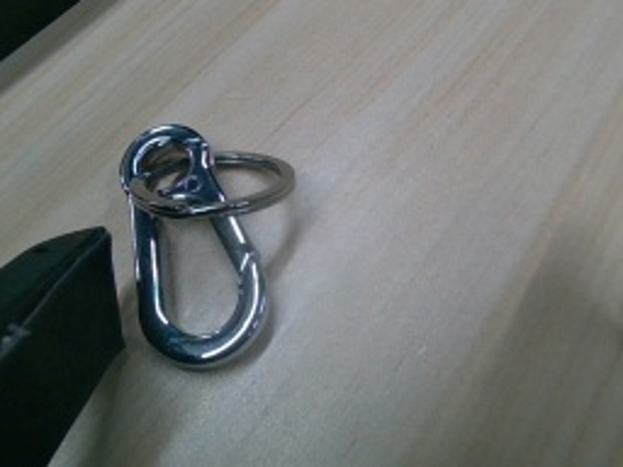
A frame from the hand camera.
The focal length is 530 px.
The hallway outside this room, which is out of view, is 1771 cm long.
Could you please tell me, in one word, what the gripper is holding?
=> Nothing
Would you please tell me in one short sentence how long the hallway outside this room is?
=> The hallway is 1771 cm long.
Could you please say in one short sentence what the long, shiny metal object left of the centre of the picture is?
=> It is a silver carabiner clip.
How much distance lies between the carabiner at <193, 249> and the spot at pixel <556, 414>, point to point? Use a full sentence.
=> A straight line from the carabiner at <193, 249> to the spot at pixel <556, 414> would be 7.3 cm long.
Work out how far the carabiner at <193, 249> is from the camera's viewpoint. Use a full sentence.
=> From the look of it, the carabiner at <193, 249> is 10.5 cm from the camera.
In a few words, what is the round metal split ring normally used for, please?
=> Holding keys together
